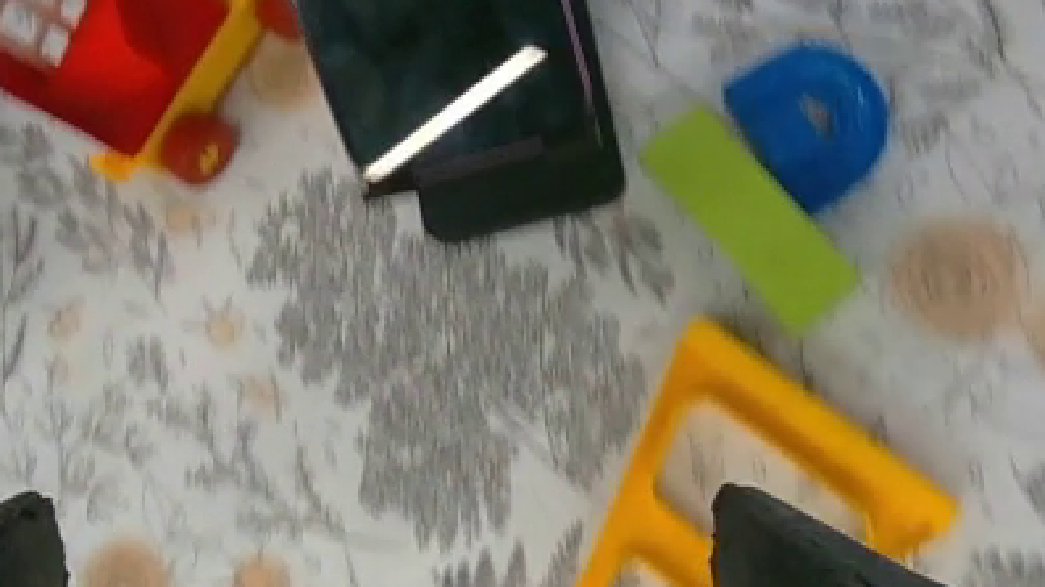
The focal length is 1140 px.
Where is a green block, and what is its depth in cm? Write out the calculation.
Pixel: (796, 269)
Endpoints: (668, 124), (829, 309)
Size in pixels = √((829 - 668)² + (309 - 124)²) = 245 px
Actual size ≈ 7.4 cm
Distance = focal length × actual size / size in pixels = 1140 × 7.4 / 245 = 34.4 cm
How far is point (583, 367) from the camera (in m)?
0.380
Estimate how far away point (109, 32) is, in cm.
37.6
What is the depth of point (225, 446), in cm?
41.7
